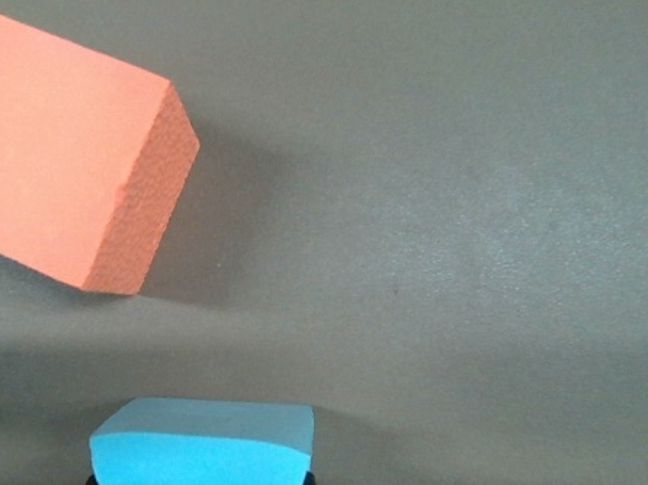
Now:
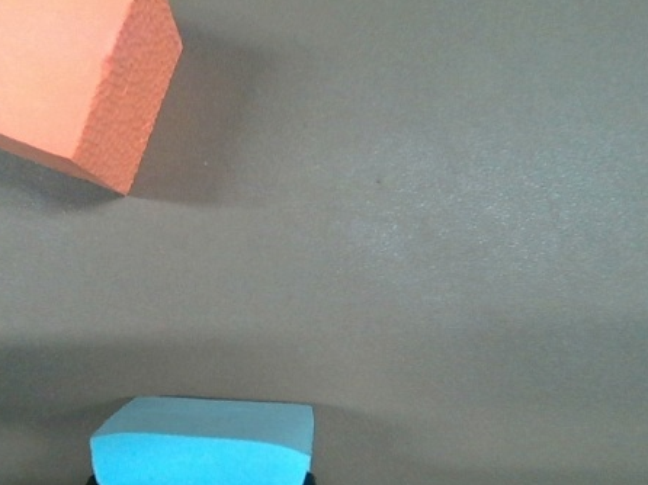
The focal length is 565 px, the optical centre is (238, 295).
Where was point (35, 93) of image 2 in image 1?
[48, 219]
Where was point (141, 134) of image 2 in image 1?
[154, 236]
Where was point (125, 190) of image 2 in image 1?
[136, 291]
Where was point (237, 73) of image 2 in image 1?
[254, 174]
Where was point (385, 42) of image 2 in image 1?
[406, 149]
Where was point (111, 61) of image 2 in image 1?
[126, 188]
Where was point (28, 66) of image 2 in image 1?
[41, 190]
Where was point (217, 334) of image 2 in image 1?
hidden
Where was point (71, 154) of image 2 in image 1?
[82, 283]
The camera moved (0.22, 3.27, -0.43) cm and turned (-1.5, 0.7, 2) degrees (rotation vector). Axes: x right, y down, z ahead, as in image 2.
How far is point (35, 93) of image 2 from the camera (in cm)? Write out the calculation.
Same point in image 1: (48, 219)
Lens distortion: small
Without the rotation = (48, 219) rotated by (1.5, -0.7, -2) degrees = (37, 210)
Disparity in y = 210 − 93 = 117 px
Pixels from centre = 210 − 295 = -85 px
Depth = (focal length × move down − pixels from centre × move ahead) / disparity = (565 × 3.27 − (-85) × (-0.43)) / 117 = (1847.55 − 36.55) / 117 = 1811 / 117 = 15.5 cm
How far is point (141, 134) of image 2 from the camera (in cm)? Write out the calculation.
Same point in image 1: (154, 236)
Lens distortion: small
Without the rotation = (154, 236) rotated by (1.5, -0.7, -2) degrees = (144, 224)
Disparity in y = 224 − 134 = 90 px
Pixels from centre = 224 − 295 = -71 px
Depth = (focal length × move down − pixels from centre × move ahead) / disparity = (565 × 3.27 − (-71) × (-0.43)) / 90 = (1847.55 − 30.53) / 90 = 1817.02 / 90 = 20.2 cm
